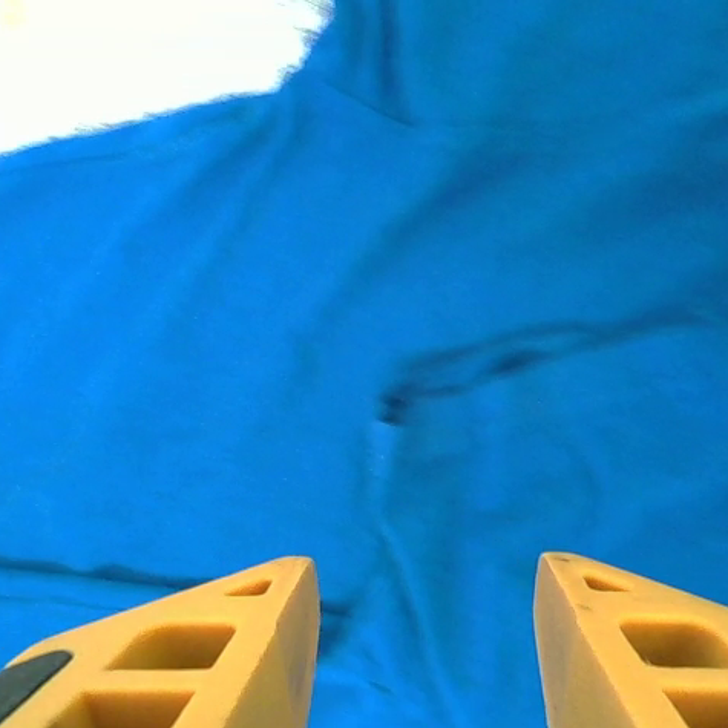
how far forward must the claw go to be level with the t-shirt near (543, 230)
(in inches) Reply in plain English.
About 4.4 inches, forward only.
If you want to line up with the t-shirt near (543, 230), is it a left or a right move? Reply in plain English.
For the t-shirt near (543, 230), it's right.
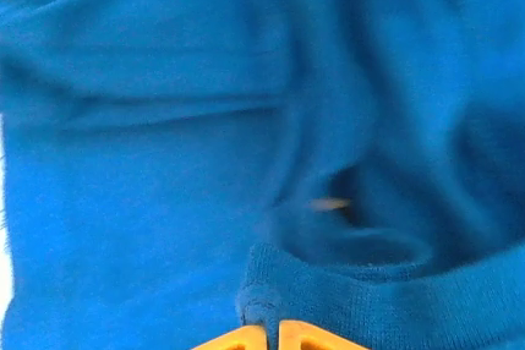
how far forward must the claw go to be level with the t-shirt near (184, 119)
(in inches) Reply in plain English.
About 3.2 inches, forward only.
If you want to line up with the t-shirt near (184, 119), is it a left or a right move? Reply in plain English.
For the t-shirt near (184, 119), it's left.
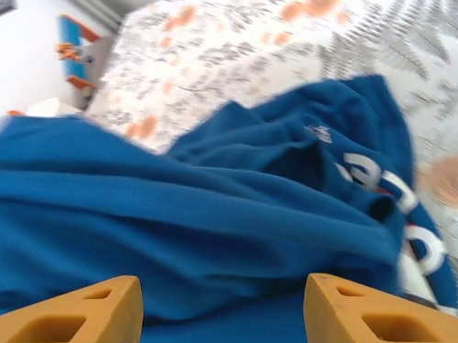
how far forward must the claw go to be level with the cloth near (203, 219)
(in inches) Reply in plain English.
About 1.2 inches, forward only.
